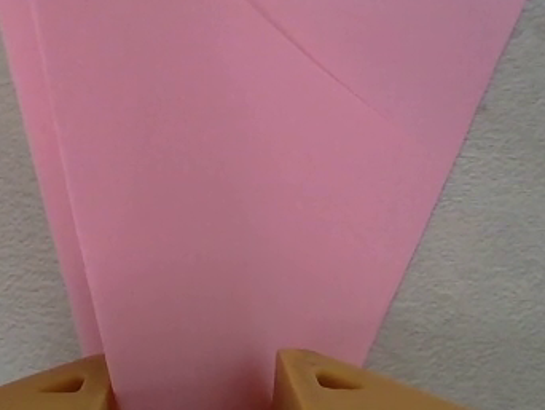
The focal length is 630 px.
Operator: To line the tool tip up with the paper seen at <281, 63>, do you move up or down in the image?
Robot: up
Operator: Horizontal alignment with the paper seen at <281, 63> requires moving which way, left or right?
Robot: right
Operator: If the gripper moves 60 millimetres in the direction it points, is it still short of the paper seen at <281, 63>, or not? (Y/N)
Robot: N.
